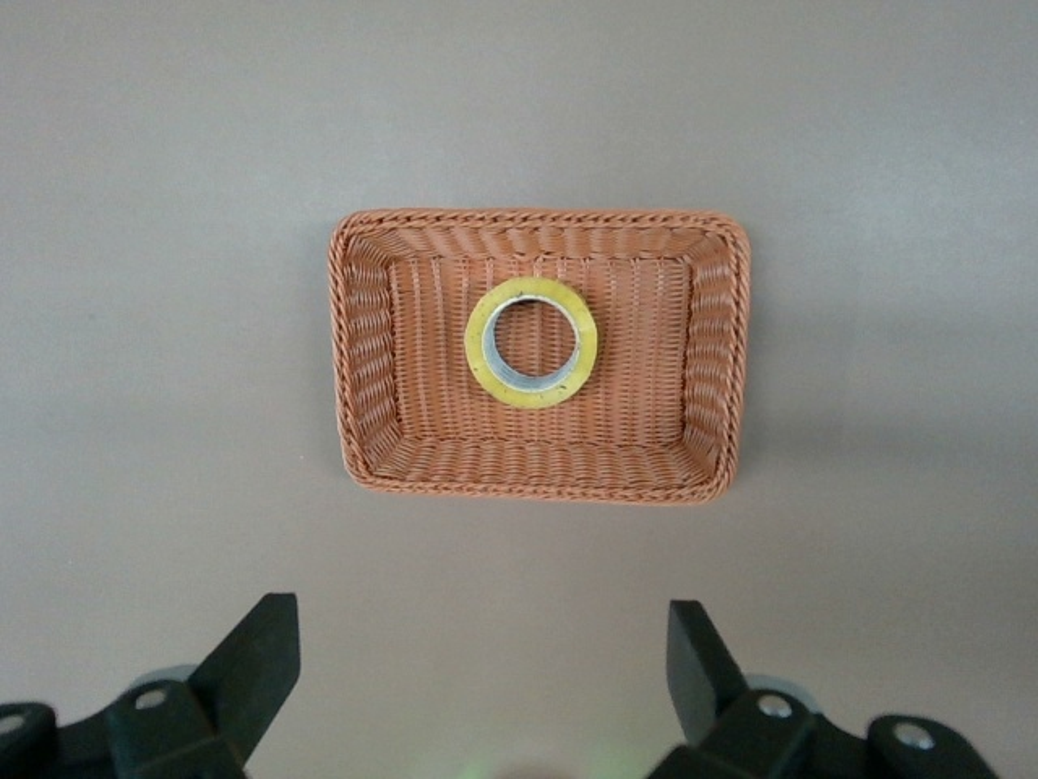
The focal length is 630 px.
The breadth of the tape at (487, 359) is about 0.113 metres.
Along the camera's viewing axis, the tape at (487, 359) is 0.545 metres out.
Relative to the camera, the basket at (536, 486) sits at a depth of 0.554 metres.
